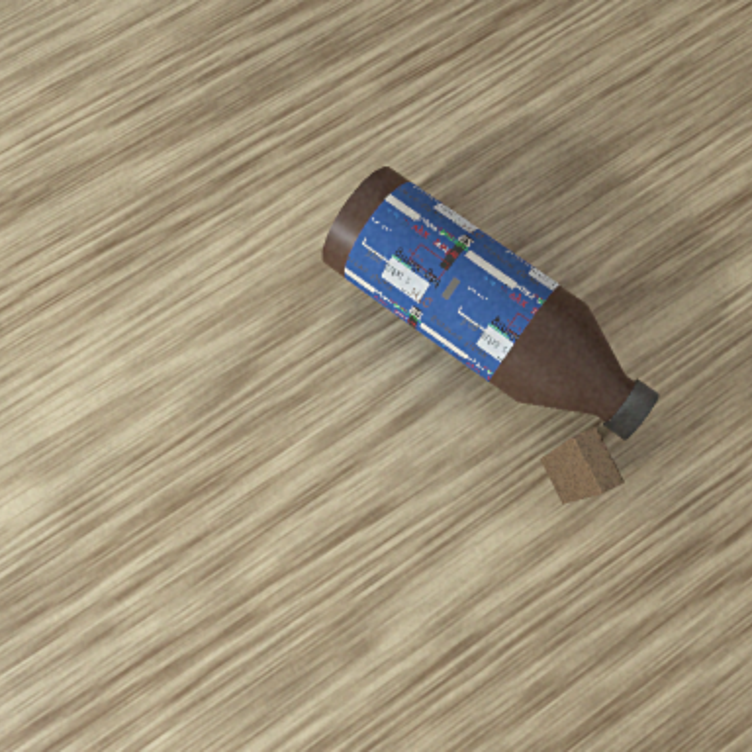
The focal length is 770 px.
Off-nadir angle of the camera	13°
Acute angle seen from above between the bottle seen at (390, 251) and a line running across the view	37°
